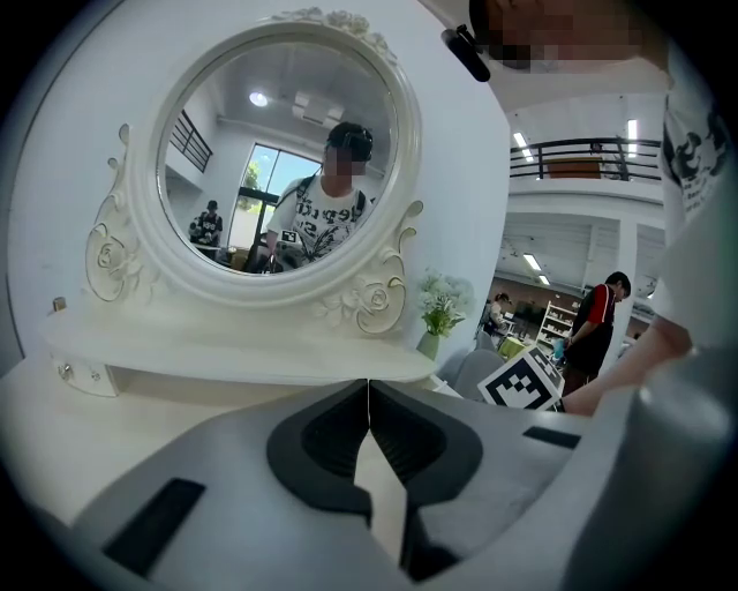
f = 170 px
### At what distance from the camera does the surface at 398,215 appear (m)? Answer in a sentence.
Relative to the camera, the surface at 398,215 sits at a depth of 0.325m.

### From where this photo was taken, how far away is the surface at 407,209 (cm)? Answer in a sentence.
The camera is separated from the surface at 407,209 by 33.1cm.

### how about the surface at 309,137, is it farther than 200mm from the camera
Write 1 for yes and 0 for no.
1

